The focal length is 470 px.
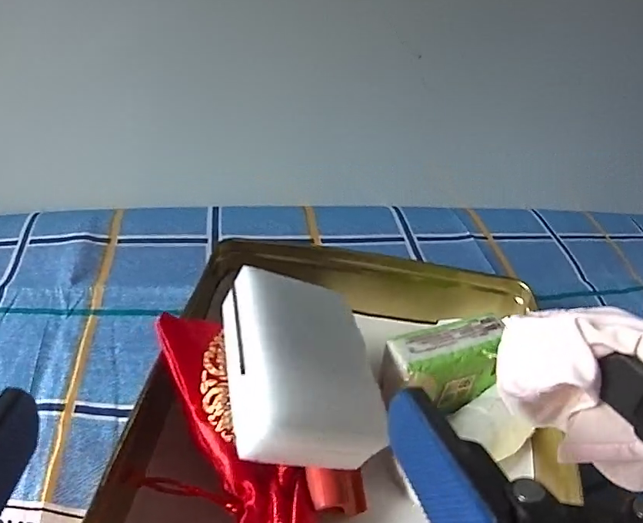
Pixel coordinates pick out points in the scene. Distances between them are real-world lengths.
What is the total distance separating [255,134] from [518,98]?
0.773 ft

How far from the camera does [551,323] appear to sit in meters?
0.139

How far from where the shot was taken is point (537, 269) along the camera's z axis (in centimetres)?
36.9

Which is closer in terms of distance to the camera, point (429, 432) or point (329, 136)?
point (429, 432)

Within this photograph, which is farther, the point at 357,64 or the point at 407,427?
the point at 357,64

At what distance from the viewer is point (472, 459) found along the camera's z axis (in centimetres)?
8.8

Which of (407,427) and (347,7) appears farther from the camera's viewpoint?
(347,7)

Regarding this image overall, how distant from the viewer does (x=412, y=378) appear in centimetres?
20.8

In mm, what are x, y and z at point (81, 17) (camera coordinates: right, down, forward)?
(-162, -178, 271)

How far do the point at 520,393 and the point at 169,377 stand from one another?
149mm

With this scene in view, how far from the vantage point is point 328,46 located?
1.066ft

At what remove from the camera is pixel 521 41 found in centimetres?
34.4

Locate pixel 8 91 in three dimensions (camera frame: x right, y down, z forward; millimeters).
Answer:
(-235, -136, 287)

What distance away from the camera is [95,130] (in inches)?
12.81

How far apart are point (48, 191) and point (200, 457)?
273 millimetres

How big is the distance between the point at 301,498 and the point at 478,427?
3.57 inches

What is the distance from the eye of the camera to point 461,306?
0.937 feet

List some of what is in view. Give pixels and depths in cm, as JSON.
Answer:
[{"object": "gold-rimmed tray", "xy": [102, 516], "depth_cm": 14.6}, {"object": "green packet", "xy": [444, 362], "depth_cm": 21.3}, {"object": "white foam block", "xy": [302, 377], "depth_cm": 17.4}, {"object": "red satin pouch", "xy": [264, 501], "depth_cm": 17.1}, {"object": "blue checked bedsheet", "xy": [71, 293], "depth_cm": 28.7}]
